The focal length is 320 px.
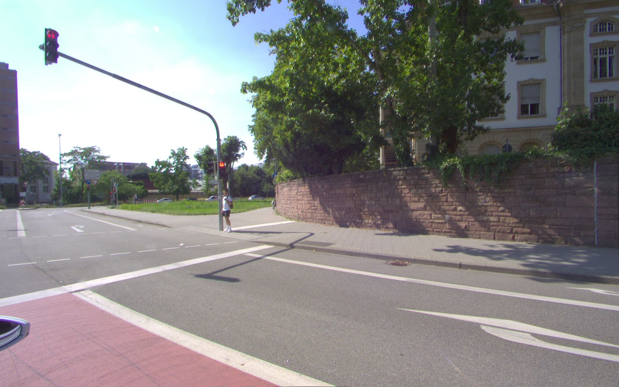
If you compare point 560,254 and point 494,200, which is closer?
point 560,254

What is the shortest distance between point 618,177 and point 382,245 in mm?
6045

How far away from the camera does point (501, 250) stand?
834 cm

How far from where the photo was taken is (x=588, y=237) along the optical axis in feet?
27.2

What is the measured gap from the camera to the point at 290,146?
50.1 feet

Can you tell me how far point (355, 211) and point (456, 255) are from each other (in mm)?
6131

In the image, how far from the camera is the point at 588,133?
8.58 metres

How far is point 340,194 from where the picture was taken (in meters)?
14.6

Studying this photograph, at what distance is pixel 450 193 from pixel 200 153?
49433 mm

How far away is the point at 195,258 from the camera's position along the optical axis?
27.2ft

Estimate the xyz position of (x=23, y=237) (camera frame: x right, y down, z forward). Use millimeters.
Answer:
(-11478, 1457, 12685)

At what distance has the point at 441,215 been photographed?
35.5 feet

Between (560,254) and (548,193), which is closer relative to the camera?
(560,254)

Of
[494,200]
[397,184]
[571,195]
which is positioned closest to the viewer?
[571,195]

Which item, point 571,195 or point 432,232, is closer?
point 571,195

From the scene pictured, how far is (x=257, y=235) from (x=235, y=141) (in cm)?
4268

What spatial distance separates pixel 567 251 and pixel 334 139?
9.25 m

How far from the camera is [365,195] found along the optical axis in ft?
43.6

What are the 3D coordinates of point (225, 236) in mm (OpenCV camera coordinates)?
(-3483, 1470, 13010)

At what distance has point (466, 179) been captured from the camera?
10180mm

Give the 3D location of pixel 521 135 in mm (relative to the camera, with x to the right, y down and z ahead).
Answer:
(17384, -5026, 26023)

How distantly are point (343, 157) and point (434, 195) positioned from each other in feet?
24.0

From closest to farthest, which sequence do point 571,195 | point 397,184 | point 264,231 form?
point 571,195
point 397,184
point 264,231
